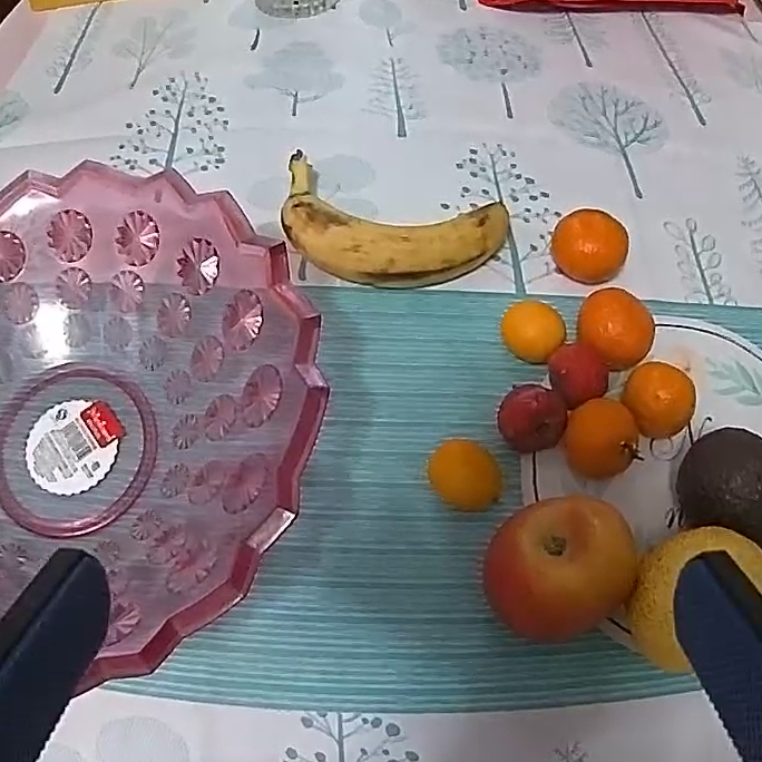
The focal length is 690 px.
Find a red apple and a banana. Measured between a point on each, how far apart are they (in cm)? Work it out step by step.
Red apple: at (557, 566), depth ≈ 26.7 cm
Banana: at (384, 255), depth ≈ 37.4 cm
Gap across the image ≈ 15.9 cm
Depth gap = 37.4 − 26.7 = 10.7 cm
Distance = √(gap across the image² + depth gap²) = √(15.9² + 10.7²) = 19.2 cm
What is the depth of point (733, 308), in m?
0.404
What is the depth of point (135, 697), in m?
0.277
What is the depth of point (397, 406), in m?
0.359
